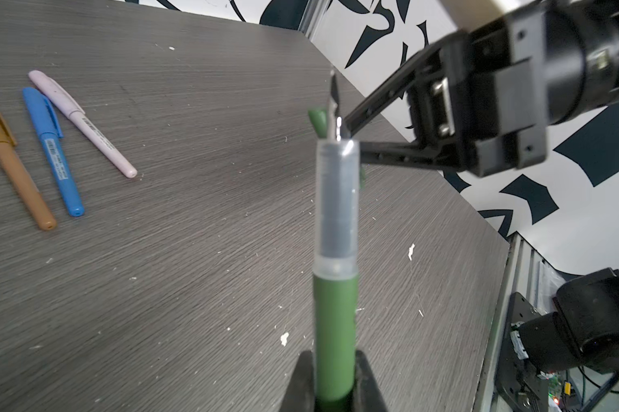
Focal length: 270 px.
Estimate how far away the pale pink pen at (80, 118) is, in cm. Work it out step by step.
True span ≈ 14.2 cm
Edges: (32, 70), (136, 174)
Span in the image = √((136 − 32)² + (174 − 70)²) = 147 px
Depth = focal length × true span ÷ span in the image = 270 × 14.2 ÷ 147 = 26.1 cm
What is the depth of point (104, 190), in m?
0.245
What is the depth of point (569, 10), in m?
0.137
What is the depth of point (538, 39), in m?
0.124
